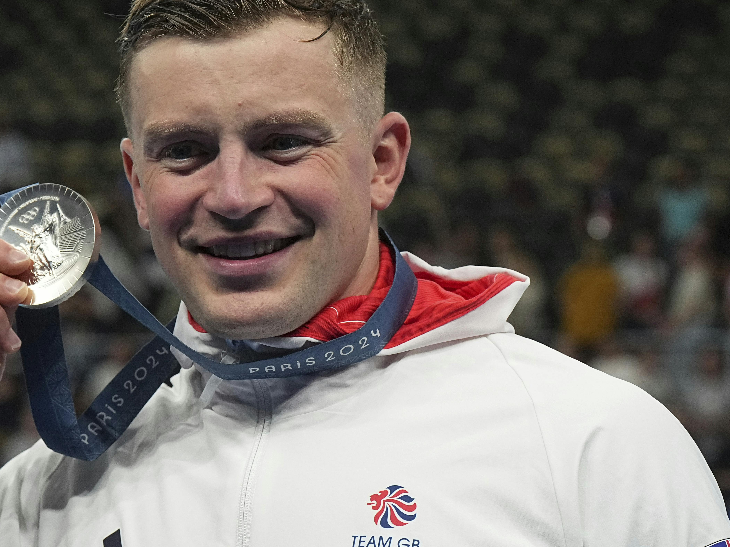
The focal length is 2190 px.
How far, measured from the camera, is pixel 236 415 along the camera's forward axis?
3.50 meters

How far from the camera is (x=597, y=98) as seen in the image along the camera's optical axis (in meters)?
23.9

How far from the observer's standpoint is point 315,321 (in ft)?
11.3

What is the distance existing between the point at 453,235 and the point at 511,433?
45.1 feet

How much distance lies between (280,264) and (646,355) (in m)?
10.5

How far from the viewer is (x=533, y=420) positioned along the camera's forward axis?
3191mm

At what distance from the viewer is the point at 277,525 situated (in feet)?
10.4

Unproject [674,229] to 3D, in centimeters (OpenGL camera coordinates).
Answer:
(253, 36, -1797)

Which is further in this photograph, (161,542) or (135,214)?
(135,214)

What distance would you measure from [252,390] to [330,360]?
19 centimetres

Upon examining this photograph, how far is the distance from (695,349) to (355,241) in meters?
10.3

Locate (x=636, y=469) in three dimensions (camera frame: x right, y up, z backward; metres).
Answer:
(0.37, -0.27, -3.02)

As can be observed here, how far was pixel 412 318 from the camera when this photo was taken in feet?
11.7

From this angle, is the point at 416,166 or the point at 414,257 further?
the point at 416,166

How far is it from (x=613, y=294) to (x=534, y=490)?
42.2 feet

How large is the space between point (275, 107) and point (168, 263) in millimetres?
361

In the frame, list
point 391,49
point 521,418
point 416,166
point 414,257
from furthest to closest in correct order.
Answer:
point 391,49 → point 416,166 → point 414,257 → point 521,418

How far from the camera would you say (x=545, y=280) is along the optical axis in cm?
1853

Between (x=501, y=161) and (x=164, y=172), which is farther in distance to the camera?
(x=501, y=161)

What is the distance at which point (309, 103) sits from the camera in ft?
10.6

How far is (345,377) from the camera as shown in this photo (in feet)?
11.2

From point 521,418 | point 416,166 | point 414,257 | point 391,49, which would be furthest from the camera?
point 391,49

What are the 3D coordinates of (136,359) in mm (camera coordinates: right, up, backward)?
(-392, -149, -3755)
